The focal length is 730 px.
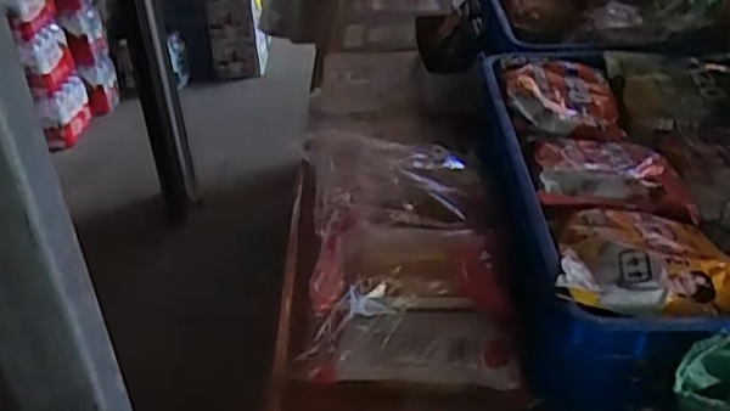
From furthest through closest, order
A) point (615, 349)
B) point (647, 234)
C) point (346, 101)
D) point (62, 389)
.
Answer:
point (346, 101) > point (647, 234) > point (615, 349) > point (62, 389)

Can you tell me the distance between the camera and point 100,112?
1945mm

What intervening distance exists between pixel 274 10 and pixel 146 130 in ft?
2.866

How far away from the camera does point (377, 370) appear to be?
688 millimetres

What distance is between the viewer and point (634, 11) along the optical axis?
1031mm

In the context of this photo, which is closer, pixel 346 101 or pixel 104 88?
pixel 346 101

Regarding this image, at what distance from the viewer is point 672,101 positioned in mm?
856

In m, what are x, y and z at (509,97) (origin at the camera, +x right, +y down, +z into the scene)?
(0.165, -0.123, 0.839)

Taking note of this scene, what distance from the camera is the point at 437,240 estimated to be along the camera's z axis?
29.30 inches

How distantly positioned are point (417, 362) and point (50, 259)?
0.356m

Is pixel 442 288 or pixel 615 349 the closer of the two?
pixel 615 349

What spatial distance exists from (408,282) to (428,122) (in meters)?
0.426

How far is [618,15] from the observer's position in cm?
103.8

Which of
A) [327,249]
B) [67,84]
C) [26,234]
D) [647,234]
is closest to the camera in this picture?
[26,234]

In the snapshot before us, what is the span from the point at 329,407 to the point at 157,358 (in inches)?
25.18

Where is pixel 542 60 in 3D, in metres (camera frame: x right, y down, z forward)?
(0.220, -0.181, 0.909)

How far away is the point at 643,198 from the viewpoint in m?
0.706

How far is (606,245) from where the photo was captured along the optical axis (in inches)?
25.44

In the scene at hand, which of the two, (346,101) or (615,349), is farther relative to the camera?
(346,101)

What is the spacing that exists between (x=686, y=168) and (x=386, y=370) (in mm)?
365

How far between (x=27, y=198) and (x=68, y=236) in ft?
0.147

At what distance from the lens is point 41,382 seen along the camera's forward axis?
19.10 inches

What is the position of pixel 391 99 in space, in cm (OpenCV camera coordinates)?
(3.8, -15.6, 107.3)
